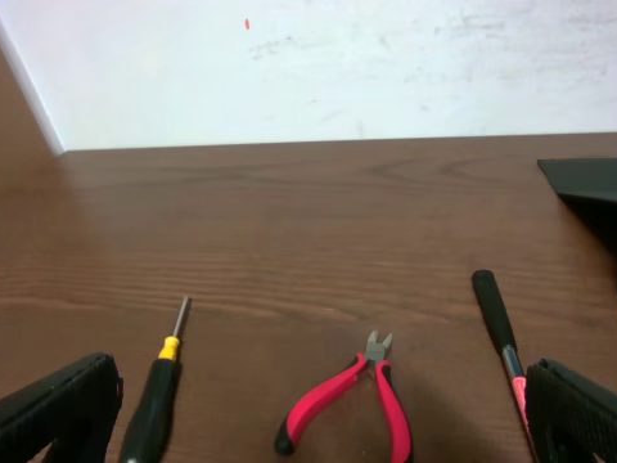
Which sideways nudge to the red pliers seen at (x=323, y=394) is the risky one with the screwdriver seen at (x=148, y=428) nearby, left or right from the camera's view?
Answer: Left.
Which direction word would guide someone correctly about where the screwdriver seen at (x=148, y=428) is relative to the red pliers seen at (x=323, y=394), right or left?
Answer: Left.
